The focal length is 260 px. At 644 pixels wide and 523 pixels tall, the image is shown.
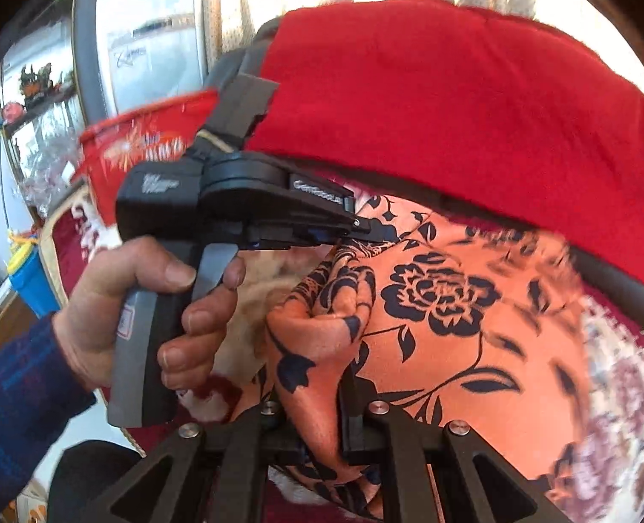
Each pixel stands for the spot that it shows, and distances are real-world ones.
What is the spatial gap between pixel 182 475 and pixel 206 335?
0.10 meters

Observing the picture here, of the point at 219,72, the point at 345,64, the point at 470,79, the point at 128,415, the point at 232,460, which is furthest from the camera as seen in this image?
the point at 219,72

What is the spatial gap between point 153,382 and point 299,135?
1.718ft

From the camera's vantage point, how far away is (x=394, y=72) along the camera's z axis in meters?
0.42

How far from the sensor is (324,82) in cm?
49.1

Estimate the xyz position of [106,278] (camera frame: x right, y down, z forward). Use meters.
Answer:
(-0.109, 0.006, 0.102)

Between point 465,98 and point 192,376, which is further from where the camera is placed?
point 465,98

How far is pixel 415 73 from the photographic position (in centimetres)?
40.1

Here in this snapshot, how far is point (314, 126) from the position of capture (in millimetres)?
501

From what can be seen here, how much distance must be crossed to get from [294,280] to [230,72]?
80.0 cm

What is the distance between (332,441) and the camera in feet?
0.21

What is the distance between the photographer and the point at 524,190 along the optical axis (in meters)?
0.32

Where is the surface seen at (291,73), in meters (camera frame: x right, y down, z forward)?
(-0.071, -0.460, 0.525)

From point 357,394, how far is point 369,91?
542 millimetres

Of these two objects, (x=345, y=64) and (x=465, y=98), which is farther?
(x=345, y=64)

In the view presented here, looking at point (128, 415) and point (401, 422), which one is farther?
point (128, 415)

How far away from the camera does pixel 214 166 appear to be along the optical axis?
4.25 inches

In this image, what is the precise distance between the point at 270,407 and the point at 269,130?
600mm

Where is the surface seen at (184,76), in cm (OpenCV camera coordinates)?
(-57.5, -80.6, 81.0)

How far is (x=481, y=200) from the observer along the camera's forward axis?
35.9 cm

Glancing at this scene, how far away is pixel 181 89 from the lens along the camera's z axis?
0.82 m

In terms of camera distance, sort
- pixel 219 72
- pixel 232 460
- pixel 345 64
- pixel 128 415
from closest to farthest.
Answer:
pixel 232 460, pixel 128 415, pixel 345 64, pixel 219 72

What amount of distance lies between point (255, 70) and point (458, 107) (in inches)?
21.31
